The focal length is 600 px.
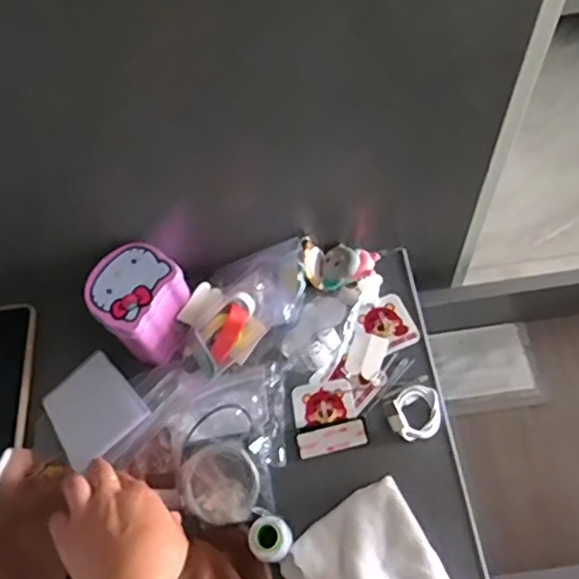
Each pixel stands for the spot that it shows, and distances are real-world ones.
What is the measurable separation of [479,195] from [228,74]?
25.8 cm

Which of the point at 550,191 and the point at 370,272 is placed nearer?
the point at 370,272

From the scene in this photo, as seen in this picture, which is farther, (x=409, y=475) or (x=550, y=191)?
(x=550, y=191)

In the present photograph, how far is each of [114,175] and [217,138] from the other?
0.385 feet

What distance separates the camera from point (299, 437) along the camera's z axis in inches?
21.21

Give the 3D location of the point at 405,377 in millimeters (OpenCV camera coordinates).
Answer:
(106, 81, 556)

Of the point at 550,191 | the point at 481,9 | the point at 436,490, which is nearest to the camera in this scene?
the point at 481,9

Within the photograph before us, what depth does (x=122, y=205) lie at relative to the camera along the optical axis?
627mm

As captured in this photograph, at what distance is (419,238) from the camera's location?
0.615 metres

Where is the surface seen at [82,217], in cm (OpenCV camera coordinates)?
(-21.6, -7.5, 62.5)

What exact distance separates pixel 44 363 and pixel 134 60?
1.033 ft

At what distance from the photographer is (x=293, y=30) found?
0.493 metres

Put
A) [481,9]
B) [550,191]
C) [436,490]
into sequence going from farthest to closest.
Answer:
[550,191]
[436,490]
[481,9]

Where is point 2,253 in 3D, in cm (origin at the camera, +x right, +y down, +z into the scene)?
(-29.0, -3.7, 60.4)

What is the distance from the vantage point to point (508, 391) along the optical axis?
26.21 inches

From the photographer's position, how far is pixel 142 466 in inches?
20.76

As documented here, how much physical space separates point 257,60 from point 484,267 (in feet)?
3.185

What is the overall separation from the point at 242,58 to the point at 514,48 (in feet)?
0.781

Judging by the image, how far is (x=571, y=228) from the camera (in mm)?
1380

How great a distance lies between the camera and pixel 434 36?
1.400ft

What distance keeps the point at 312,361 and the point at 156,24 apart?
33.7 centimetres

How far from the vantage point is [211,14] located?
51.5 centimetres

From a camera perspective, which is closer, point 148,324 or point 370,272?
point 148,324
